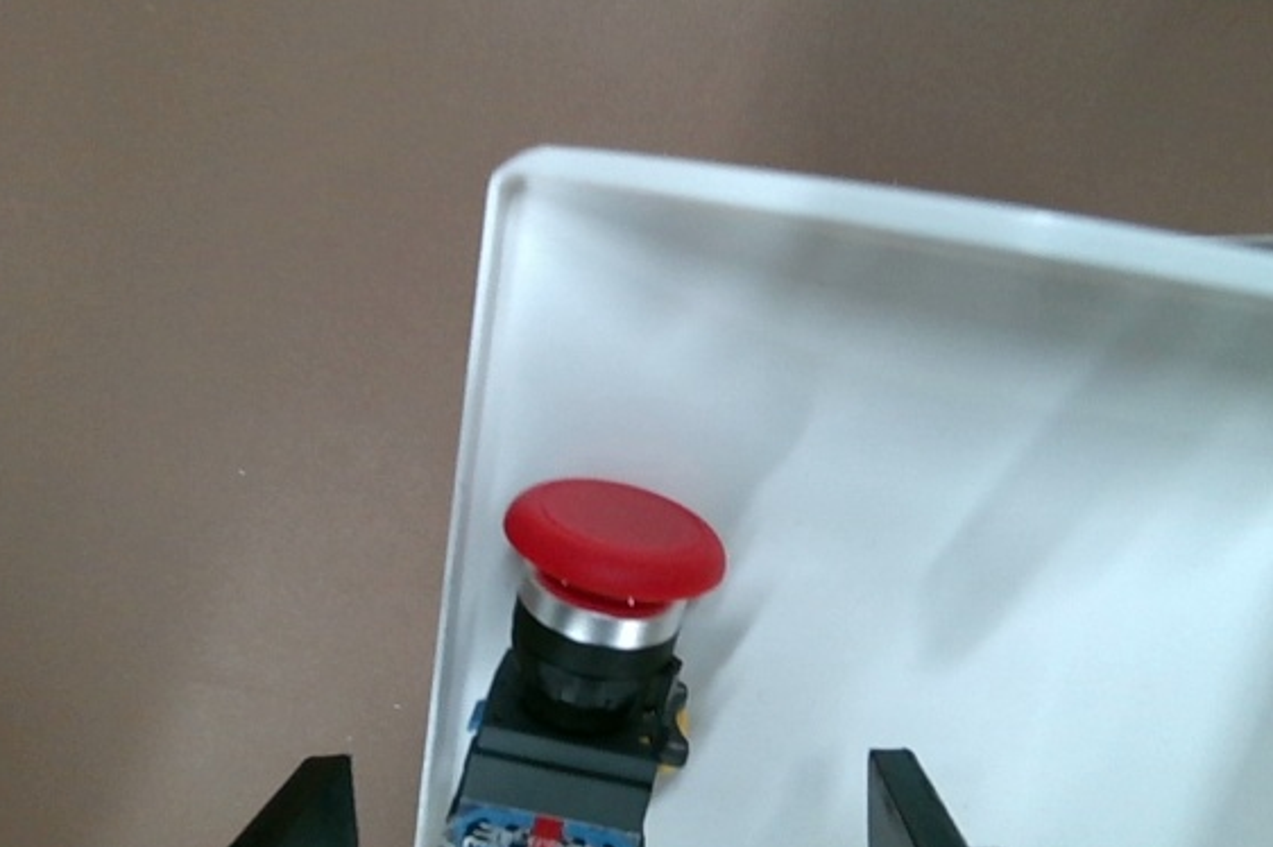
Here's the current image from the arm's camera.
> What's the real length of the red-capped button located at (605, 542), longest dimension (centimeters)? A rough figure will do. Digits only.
6
